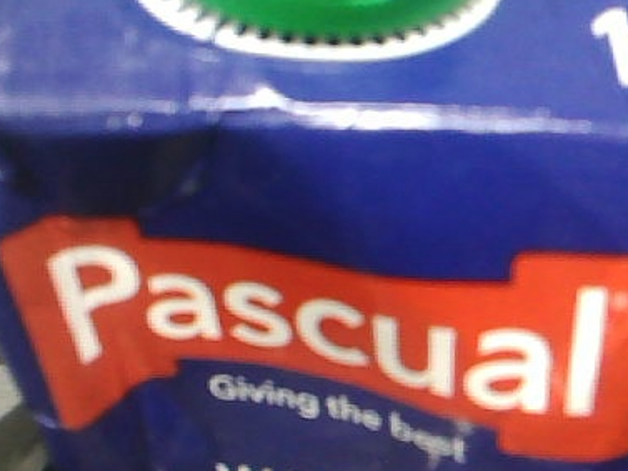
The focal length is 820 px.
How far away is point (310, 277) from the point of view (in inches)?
2.47

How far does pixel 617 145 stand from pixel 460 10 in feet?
0.05

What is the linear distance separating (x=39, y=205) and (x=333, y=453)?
3.4 cm

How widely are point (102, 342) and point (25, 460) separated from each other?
2.0 centimetres

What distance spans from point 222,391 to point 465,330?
0.074ft

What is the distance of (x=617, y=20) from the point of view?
0.06 meters

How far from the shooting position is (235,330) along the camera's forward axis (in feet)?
0.22

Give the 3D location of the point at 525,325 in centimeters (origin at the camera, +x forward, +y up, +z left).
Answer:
(6.2, -0.7, -1.6)

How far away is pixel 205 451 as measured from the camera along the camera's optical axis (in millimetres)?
78

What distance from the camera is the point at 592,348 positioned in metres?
0.06

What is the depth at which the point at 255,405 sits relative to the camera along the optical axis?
0.240 feet

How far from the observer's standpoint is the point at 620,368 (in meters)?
0.06

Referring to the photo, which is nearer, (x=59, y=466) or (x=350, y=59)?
(x=350, y=59)

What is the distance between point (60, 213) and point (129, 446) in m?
0.03

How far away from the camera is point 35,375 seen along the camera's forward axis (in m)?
0.07

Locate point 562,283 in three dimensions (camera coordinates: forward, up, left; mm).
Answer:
(59, -4, -18)

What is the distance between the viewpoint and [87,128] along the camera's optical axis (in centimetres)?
5.7

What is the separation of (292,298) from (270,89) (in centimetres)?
1.7

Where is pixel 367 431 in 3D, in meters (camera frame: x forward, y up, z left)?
(0.073, -0.017, -0.005)
